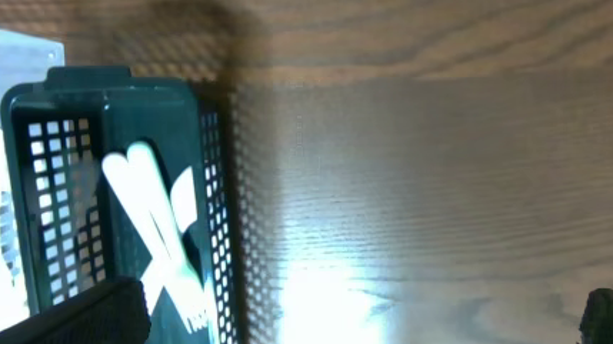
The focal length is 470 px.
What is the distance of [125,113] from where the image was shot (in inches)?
15.41

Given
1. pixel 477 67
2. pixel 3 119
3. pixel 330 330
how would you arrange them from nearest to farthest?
pixel 3 119 → pixel 477 67 → pixel 330 330

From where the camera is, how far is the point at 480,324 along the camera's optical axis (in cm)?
37.6

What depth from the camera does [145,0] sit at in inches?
14.81

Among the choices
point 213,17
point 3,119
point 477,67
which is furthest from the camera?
point 213,17

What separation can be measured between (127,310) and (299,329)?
32.6 centimetres

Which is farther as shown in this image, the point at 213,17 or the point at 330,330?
the point at 330,330

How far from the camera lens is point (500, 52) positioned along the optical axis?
0.335 meters

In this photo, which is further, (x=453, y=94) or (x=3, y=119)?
(x=453, y=94)

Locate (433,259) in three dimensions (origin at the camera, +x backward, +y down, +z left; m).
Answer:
(-0.373, 0.071, -0.105)

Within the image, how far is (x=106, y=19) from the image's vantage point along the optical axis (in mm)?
384

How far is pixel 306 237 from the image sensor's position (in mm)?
389

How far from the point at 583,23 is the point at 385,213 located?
210 millimetres

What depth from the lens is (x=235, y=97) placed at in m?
0.378

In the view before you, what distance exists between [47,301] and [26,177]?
9.0 cm

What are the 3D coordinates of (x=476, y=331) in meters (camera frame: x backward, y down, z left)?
(-0.378, 0.133, -0.142)

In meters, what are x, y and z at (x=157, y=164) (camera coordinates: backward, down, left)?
(-0.387, -0.006, 0.117)

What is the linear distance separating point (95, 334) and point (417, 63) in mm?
309

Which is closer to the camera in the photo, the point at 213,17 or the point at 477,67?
the point at 477,67

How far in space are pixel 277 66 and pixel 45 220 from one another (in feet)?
0.650

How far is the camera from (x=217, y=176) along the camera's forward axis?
1.180 feet

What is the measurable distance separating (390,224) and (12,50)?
0.296 meters

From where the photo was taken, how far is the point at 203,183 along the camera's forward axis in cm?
32.2
